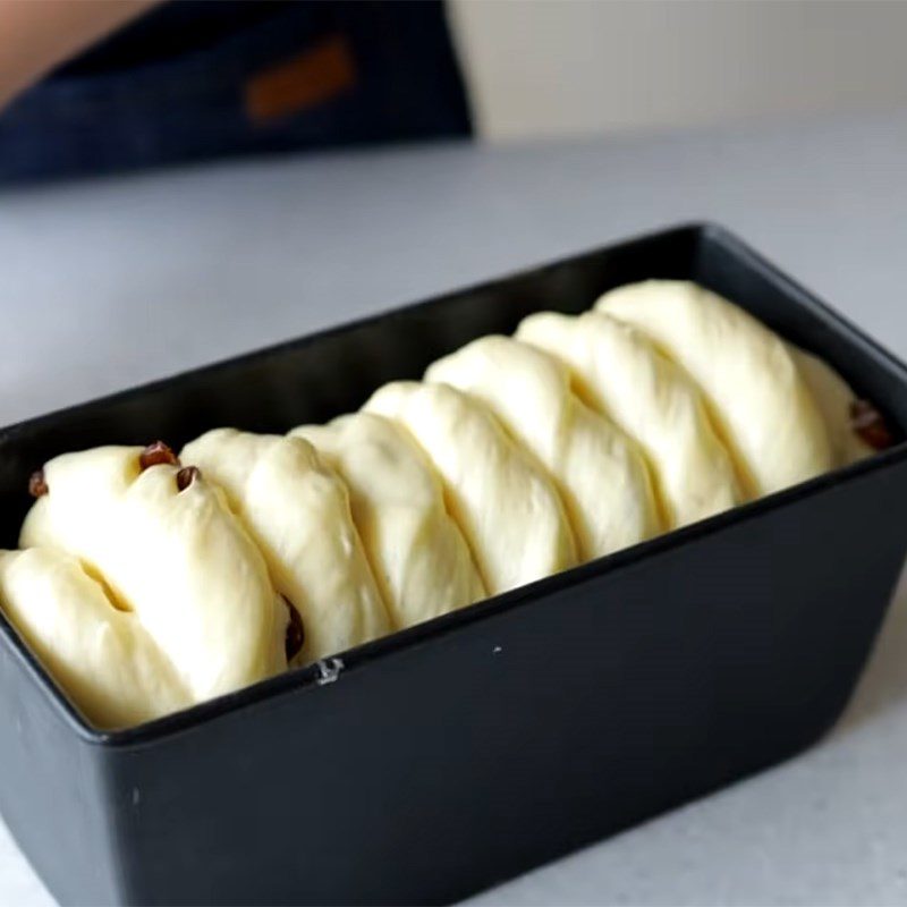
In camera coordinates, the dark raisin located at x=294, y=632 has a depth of 62.9 cm.
